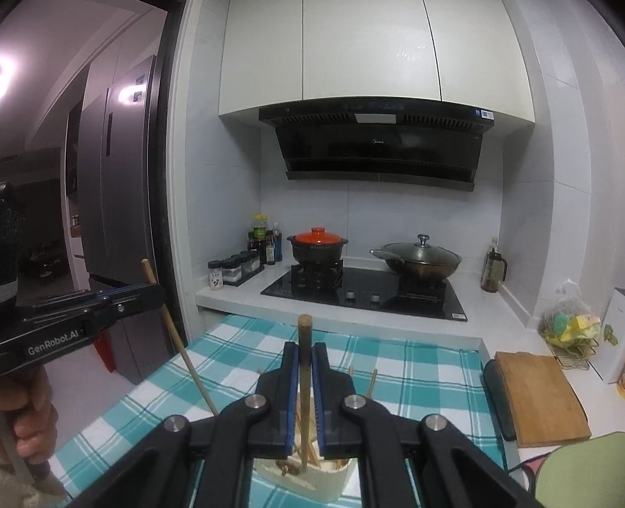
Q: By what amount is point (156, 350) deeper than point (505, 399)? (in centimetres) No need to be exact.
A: 68 centimeters
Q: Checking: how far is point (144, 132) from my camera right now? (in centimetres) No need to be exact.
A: 80 centimeters
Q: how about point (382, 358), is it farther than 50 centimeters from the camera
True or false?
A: true
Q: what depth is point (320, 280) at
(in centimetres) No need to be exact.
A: 104 centimeters
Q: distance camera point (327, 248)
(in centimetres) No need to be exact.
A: 101 centimeters
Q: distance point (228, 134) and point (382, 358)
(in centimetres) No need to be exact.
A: 107 centimeters
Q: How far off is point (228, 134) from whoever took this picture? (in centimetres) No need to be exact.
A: 105 centimeters
